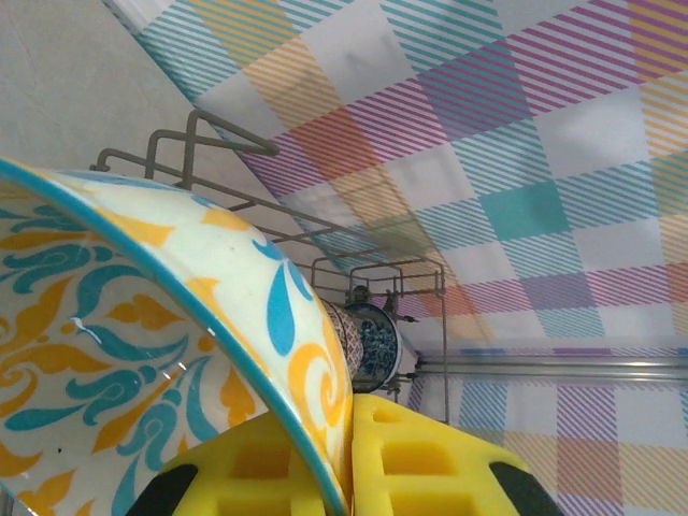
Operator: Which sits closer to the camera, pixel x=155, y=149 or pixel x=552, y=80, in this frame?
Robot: Pixel x=552, y=80, by the look of it.
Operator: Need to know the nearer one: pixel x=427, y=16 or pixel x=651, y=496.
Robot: Pixel x=427, y=16, I think.
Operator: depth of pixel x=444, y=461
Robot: About 6.6 cm from the camera.
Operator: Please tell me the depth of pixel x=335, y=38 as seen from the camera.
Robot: Around 40.9 cm.
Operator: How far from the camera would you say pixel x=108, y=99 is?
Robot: Around 42.3 cm.
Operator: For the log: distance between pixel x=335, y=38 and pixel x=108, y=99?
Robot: Approximately 23.7 cm.
